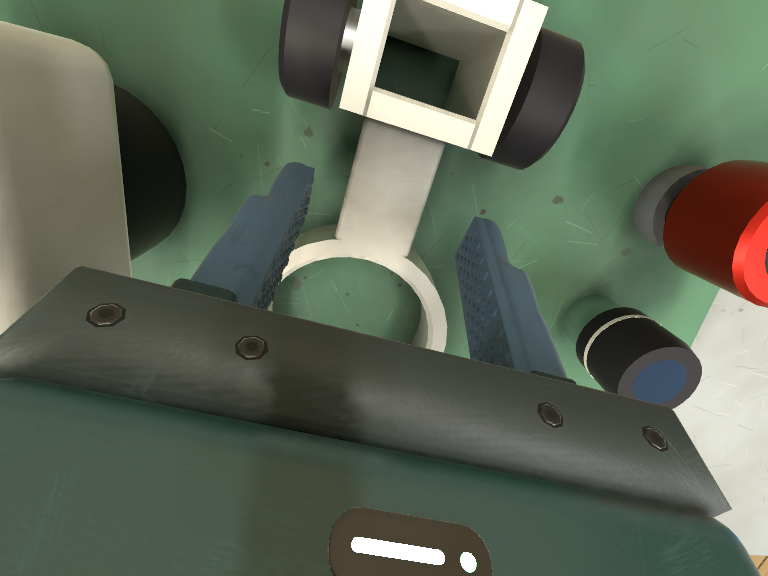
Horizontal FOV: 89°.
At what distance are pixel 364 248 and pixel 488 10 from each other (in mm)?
90

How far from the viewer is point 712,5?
15.6 cm

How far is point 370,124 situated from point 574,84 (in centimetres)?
6.8

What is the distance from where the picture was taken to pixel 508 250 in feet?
0.636

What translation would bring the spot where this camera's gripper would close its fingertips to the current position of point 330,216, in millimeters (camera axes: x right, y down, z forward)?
(-27, -5, 33)

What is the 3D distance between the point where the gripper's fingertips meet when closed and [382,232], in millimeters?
12

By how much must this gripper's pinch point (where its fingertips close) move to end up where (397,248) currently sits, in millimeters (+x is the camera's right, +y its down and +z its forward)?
(3, 12, 14)

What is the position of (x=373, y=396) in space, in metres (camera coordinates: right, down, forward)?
(-0.002, 0.016, 0.059)

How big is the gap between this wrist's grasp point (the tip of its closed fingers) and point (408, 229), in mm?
14

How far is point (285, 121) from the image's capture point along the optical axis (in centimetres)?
16.7

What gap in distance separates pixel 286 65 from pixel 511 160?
0.077 metres

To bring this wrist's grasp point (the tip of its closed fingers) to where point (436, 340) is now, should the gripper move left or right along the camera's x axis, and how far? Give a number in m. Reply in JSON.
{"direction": "right", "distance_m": 0.022}

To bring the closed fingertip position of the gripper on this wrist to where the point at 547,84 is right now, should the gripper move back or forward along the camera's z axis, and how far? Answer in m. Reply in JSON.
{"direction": "back", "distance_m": 0.036}

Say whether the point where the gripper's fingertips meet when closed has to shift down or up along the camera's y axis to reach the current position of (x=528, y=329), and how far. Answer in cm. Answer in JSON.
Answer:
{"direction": "down", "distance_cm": 3.9}

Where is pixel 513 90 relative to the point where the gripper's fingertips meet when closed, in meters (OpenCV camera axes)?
(0.035, -0.028, -0.039)

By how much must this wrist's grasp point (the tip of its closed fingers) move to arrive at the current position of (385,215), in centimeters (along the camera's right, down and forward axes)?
(-0.2, -0.1, 0.8)

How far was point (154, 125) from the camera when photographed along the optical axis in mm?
155

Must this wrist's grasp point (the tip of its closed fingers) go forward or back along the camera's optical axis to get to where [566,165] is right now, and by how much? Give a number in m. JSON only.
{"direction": "forward", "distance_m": 0.029}

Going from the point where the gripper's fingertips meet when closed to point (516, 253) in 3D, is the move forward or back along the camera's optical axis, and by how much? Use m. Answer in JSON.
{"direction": "forward", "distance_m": 0.045}

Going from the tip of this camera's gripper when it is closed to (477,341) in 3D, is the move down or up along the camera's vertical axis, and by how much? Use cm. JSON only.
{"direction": "down", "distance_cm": 4.4}
